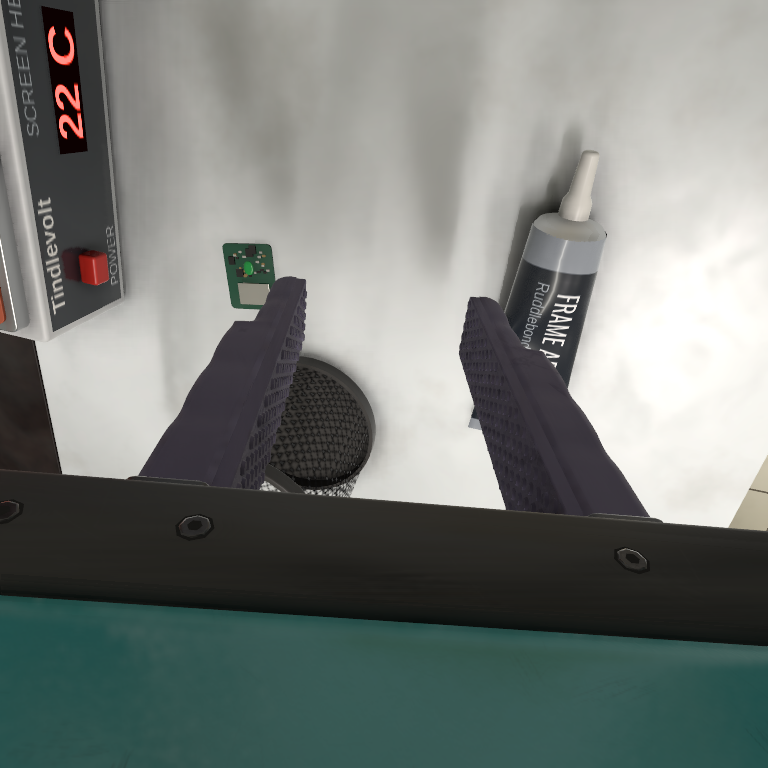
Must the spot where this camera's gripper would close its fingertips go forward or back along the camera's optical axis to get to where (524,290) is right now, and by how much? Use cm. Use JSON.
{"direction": "forward", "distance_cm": 3.1}

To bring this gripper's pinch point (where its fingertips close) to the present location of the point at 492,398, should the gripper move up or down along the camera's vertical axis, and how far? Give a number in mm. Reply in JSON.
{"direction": "down", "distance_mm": 29}

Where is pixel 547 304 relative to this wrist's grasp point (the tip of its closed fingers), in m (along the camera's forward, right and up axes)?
(0.029, 0.069, 0.009)

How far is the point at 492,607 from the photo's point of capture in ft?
0.215

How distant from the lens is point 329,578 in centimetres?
6.6

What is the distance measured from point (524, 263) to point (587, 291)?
0.029 metres

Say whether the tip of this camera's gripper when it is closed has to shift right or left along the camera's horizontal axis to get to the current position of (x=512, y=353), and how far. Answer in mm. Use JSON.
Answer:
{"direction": "right", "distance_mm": 37}

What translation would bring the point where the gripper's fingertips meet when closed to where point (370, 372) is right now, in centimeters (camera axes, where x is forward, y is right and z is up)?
(8.5, -0.8, -1.9)

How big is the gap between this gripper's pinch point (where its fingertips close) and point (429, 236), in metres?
0.067

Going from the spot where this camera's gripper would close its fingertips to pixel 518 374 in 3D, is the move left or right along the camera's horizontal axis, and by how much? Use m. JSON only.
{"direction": "right", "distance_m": 0.035}

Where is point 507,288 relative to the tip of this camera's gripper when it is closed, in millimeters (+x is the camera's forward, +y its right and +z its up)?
(50, 57, 20)

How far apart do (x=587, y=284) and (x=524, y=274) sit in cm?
2.6

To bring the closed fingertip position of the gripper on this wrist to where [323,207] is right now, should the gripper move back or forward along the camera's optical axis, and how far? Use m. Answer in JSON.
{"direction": "forward", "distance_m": 0.051}

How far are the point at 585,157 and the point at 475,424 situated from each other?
0.453ft

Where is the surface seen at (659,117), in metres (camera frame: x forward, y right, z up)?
(0.215, 0.107, 0.104)

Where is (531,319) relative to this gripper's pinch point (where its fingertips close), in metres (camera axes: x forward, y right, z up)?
(0.036, 0.065, 0.004)

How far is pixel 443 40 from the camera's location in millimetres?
218

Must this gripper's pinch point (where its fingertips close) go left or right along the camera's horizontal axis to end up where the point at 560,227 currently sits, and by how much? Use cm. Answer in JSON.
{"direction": "right", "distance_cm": 6.9}

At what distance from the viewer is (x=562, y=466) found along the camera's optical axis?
11.2 centimetres

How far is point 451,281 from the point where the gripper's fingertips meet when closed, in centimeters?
6.7
